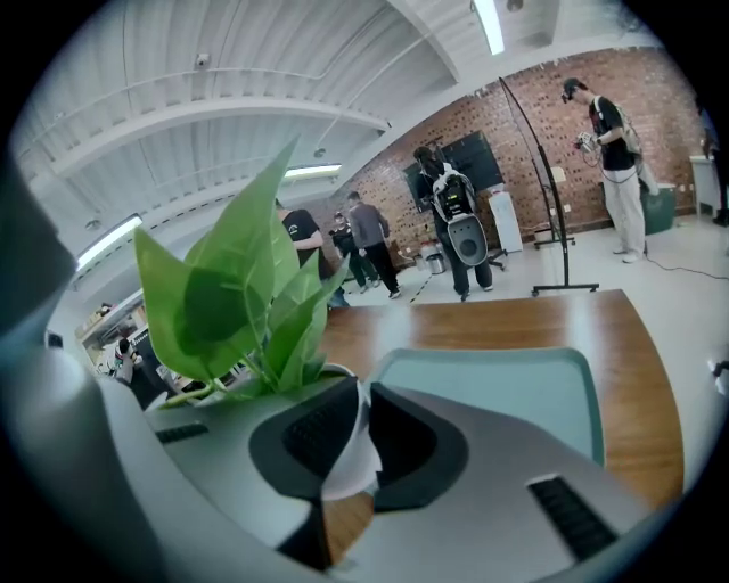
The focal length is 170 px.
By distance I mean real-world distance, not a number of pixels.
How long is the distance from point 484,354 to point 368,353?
254 millimetres

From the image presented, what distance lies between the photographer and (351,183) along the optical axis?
12.010ft

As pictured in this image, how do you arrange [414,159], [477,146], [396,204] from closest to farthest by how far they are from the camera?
[477,146]
[414,159]
[396,204]

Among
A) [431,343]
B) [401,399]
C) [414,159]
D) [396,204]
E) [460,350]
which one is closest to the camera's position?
[401,399]

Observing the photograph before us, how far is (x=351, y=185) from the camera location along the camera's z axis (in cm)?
367.7

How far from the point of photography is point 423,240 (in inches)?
113.86

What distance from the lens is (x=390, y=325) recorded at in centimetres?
47.7

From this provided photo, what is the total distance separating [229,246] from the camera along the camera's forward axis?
0.08 m

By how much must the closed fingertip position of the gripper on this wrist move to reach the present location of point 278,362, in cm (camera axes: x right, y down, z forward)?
(-5.2, -0.3, 0.0)

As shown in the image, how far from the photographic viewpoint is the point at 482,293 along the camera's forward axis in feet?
5.25

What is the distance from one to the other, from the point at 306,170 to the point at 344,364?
3.17 meters

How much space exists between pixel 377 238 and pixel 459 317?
2317mm

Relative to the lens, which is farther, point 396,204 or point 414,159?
point 396,204

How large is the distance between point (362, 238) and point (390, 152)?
196.9cm

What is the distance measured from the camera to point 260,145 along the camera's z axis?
181.5 centimetres

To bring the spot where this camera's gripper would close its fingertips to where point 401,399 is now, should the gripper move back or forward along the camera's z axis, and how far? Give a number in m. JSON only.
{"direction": "back", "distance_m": 0.038}

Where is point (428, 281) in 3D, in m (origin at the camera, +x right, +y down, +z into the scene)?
(1.016, -0.130, 2.580)

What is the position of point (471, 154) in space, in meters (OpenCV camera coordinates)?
(1.286, -1.632, 1.542)

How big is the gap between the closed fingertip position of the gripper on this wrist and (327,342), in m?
0.48

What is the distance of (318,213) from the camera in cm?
425.7

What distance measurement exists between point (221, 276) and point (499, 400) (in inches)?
12.15

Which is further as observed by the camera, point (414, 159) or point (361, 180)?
point (361, 180)

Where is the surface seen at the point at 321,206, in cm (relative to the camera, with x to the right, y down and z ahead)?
(-112.4, -224.6, 428.6)

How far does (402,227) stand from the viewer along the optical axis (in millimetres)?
3438

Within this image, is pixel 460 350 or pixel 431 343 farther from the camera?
pixel 431 343

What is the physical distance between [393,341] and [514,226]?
263.4cm

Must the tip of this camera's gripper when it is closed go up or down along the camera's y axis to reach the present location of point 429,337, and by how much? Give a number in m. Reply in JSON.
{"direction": "down", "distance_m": 0.050}
